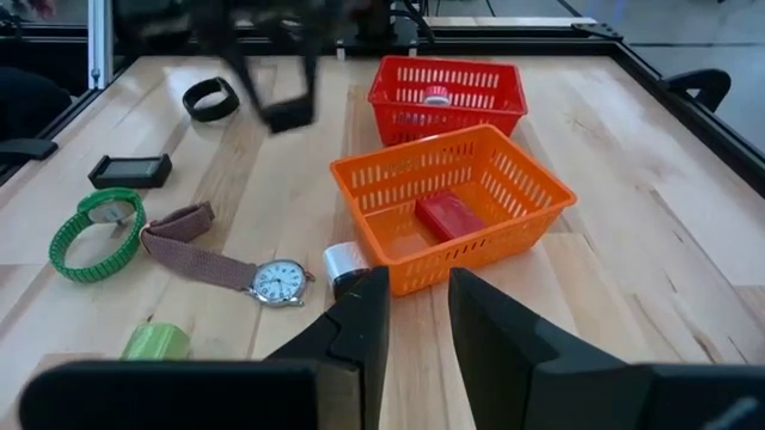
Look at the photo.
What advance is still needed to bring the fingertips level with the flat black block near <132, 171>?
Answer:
roughly 10.3 inches
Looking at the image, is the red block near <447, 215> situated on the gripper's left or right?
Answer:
right
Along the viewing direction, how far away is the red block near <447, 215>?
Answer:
roughly 12.7 inches
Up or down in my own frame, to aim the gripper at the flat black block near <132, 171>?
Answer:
down
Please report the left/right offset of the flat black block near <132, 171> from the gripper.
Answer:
left by 9.8 inches
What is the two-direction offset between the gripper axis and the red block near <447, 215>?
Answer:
right by 1.6 inches and down by 2.2 inches
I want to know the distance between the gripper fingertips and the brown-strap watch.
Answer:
roughly 9.0 inches
